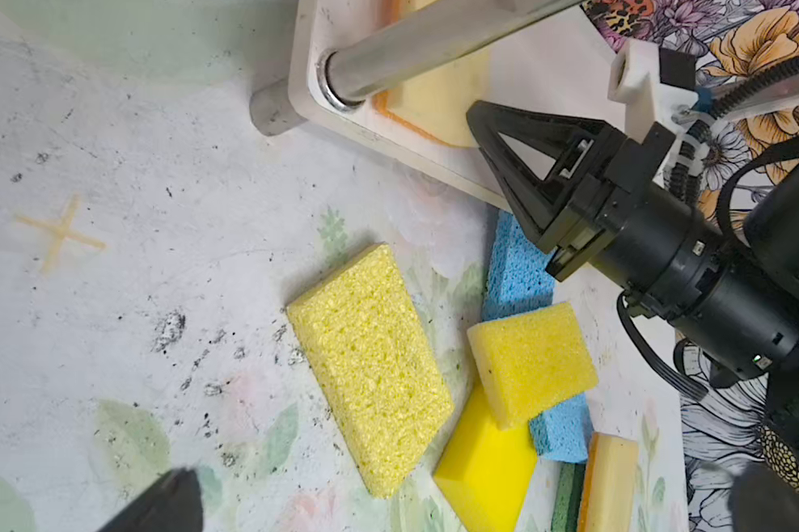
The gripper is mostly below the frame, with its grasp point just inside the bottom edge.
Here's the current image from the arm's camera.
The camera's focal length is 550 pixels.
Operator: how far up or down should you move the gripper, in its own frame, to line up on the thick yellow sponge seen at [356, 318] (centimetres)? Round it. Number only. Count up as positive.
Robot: -12
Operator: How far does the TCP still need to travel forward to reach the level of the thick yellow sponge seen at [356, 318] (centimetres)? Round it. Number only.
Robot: 19
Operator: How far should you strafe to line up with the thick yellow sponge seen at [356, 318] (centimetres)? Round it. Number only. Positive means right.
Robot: -7
